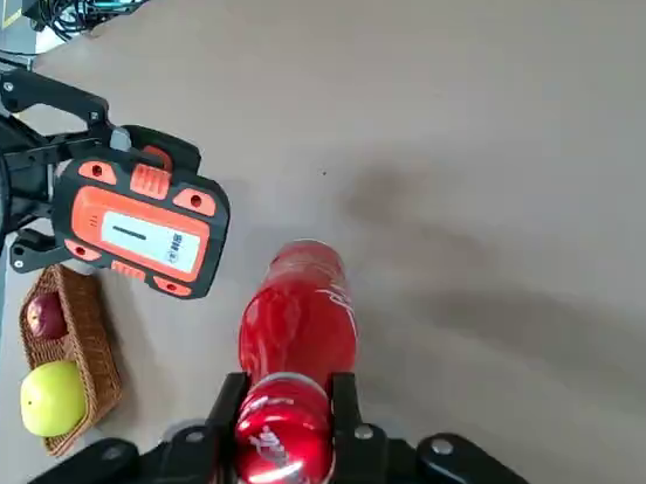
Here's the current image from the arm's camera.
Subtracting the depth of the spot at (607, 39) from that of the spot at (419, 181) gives 8.5 centimetres.
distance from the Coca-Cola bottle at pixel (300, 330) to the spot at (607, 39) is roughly 32.3 centimetres
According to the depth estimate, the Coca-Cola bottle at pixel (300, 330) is 16.5 centimetres from the camera.
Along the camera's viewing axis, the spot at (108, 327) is 73.8 centimetres out.
